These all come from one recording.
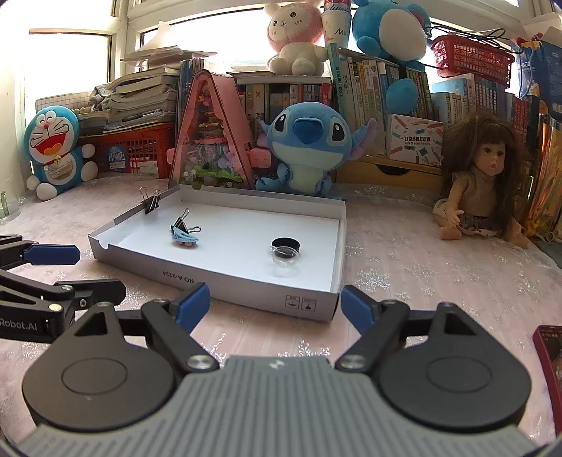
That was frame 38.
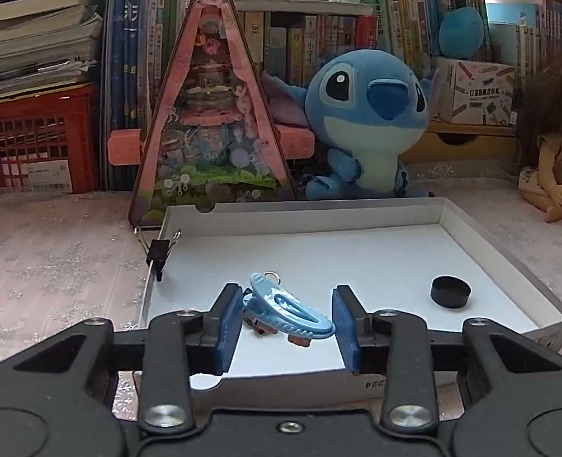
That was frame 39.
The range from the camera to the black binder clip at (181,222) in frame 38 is 13.8 inches.
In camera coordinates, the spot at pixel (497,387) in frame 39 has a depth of 2.5 inches.
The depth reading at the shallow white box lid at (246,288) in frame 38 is 8.8 inches.
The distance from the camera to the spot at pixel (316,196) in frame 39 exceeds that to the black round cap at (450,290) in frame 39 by 4.7 inches.
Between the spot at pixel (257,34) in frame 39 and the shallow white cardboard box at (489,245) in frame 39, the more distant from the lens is the spot at pixel (257,34) in frame 39.
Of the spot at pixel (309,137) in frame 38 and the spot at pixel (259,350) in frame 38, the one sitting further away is the spot at pixel (309,137) in frame 38.
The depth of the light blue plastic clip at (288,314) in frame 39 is 5.8 inches.
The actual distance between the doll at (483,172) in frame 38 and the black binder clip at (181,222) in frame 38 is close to 20.1 inches.
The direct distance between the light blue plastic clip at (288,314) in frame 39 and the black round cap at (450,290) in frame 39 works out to 8.8 inches.
